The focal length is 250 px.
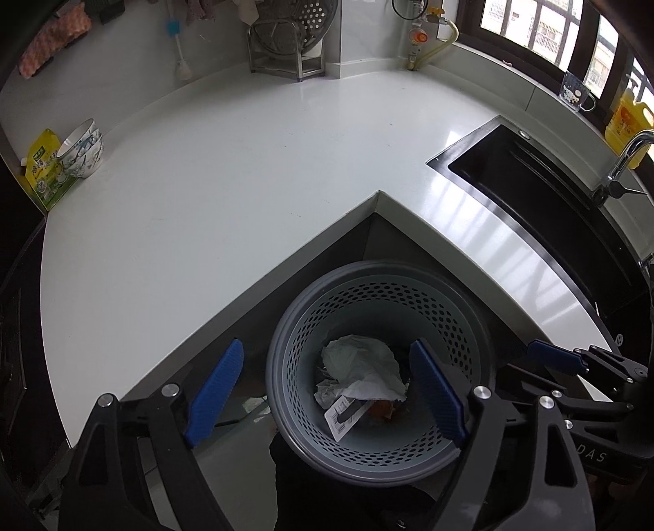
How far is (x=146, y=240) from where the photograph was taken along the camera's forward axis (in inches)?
9.21

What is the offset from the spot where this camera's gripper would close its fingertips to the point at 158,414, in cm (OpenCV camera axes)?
(-5.4, 1.1, -7.3)

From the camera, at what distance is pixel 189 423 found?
6.2cm

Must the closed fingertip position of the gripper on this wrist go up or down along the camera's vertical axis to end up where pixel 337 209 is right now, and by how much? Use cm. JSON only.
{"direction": "up", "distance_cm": 10.0}

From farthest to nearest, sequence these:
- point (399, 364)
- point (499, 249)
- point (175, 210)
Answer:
point (399, 364), point (175, 210), point (499, 249)

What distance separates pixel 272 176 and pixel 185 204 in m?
0.112

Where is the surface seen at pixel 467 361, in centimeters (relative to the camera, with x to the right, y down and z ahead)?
(18.5, 11.5, 27.8)

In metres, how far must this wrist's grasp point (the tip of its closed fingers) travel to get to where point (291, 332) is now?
0.150

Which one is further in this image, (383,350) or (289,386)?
(383,350)

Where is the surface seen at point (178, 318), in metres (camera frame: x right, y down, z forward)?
(-0.132, 0.040, 0.193)

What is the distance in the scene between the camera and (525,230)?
0.246 meters

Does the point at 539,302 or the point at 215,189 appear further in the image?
the point at 215,189

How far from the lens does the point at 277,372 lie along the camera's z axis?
0.242 meters

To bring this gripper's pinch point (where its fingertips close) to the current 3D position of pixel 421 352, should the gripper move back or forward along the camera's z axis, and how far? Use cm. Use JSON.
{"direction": "back", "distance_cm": 3.0}

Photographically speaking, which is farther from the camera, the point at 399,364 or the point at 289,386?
the point at 399,364

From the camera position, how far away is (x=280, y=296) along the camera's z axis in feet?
0.888

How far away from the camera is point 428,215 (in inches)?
9.81

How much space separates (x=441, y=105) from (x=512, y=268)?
1.345 ft

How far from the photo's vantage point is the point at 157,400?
6.3cm

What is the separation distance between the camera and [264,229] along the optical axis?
23.8cm

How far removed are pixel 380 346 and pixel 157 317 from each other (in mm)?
352

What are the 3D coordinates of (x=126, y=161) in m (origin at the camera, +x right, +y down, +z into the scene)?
(-0.383, -0.214, 0.326)

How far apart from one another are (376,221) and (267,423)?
2.847 ft

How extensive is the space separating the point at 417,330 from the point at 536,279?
0.215 metres

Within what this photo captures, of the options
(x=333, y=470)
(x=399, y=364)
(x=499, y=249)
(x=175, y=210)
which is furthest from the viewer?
(x=399, y=364)

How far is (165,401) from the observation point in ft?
0.210

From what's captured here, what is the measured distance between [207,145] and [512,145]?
2.150ft
